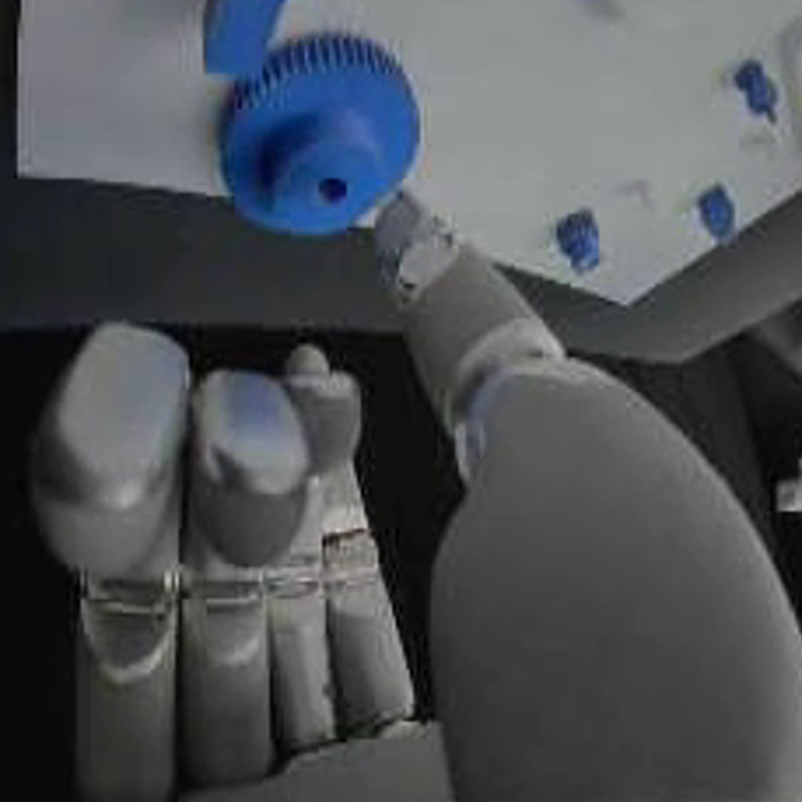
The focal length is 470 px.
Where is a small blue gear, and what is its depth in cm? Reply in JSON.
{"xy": [327, 127], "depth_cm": 11.0}
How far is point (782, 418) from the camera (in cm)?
215.8
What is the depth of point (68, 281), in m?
0.147
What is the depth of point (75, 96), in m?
0.088
